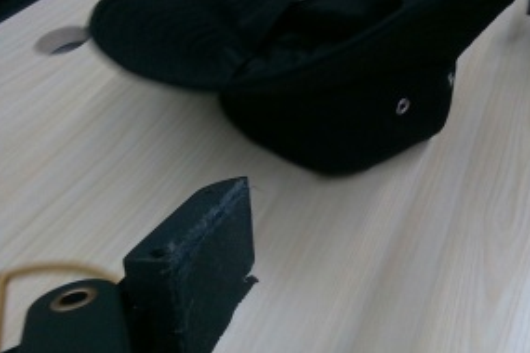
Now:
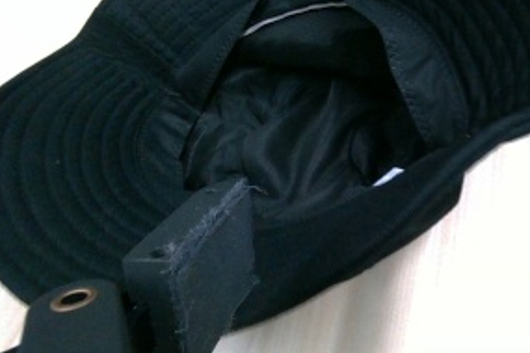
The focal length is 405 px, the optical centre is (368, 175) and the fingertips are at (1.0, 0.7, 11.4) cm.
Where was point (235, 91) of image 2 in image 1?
[283, 47]
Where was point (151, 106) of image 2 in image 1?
[217, 40]
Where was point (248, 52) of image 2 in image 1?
[298, 16]
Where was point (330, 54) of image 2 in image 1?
[360, 22]
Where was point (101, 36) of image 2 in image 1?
out of view
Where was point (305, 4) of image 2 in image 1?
out of view
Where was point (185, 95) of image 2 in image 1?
[243, 41]
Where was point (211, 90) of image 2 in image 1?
[264, 39]
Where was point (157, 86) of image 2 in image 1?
[224, 29]
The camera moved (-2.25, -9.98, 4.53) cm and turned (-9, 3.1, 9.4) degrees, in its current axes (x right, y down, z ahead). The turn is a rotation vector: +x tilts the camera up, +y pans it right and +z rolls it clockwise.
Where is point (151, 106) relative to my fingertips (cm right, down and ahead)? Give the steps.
Match in image 1: (217, 40)
Lens distortion: small
With the camera's turn undone = (217, 40) rotated by (9, -3.1, -9.4) degrees = (153, -8)
Parallax in y = -8 - 106 = -114 px
Pixels from centre = -8 - 175 = -183 px
Depth = (focal length * move down - pixels from centre * move ahead) / parallax = (405 * (-9.98) - (-183) * 4.53) / (-114) = (-4041.9 - (-828.99)) / (-114) = -3212.91 / (-114) = 28.2 cm
Right of the camera = (x - centre x) * depth / focal length = (151 - 368) * 28.2 / 405 = -15.1 cm
Down from the camera = (y - centre y) * depth / focal length = (106 - 175) * 28.2 / 405 = -4.8 cm
From the fingertips = (right, down, depth) - fingertips = (-15.1, -4.8, 28.2) - (1.0, 0.7, 11.4) = (-16.1, -5.5, 16.8) cm
Is that point where the fingertips would close? no
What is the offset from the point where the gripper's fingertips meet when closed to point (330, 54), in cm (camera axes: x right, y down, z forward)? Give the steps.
Match in image 1: (360, 22)
Lens distortion: small
With the camera's turn undone = (360, 22) rotated by (9, -3.1, -9.4) degrees = (304, -51)
Parallax in y = -51 - 54 = -105 px
Pixels from centre = -51 - 175 = -226 px
Depth = (focal length * move down - pixels from centre * move ahead) / parallax = (405 * (-9.98) - (-226) * 4.53) / (-105) = (-4041.9 - (-1023.78)) / (-105) = -3018.12 / (-105) = 28.7 cm
Right of the camera = (x - centre x) * depth / focal length = (330 - 368) * 28.7 / 405 = -2.7 cm
Down from the camera = (y - centre y) * depth / focal length = (54 - 175) * 28.7 / 405 = -8.6 cm
From the fingertips = (right, down, depth) - fingertips = (-2.7, -8.6, 28.7) - (1.0, 0.7, 11.4) = (-3.7, -9.3, 17.3) cm
Is that point where the fingertips would close? no
